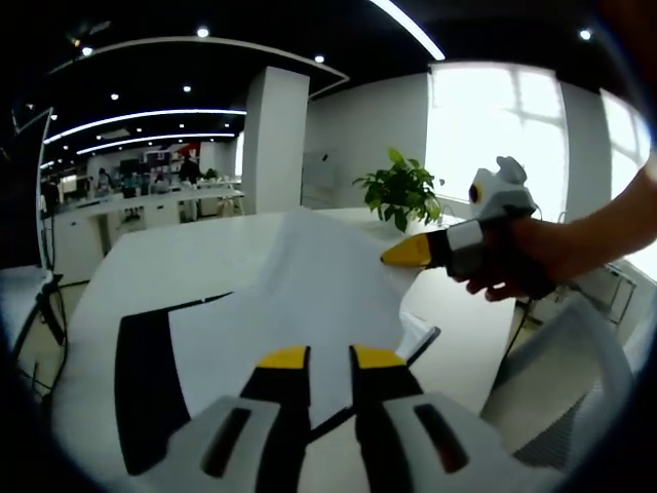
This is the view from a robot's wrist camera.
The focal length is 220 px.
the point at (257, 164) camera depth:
260 cm
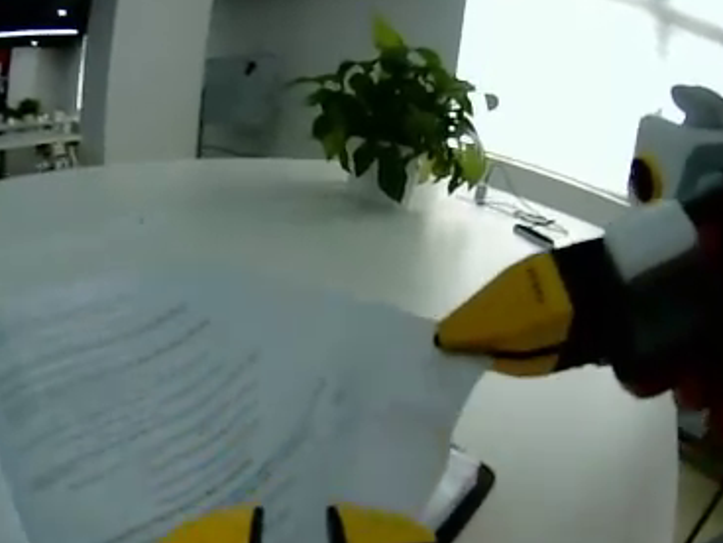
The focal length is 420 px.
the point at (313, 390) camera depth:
22 cm
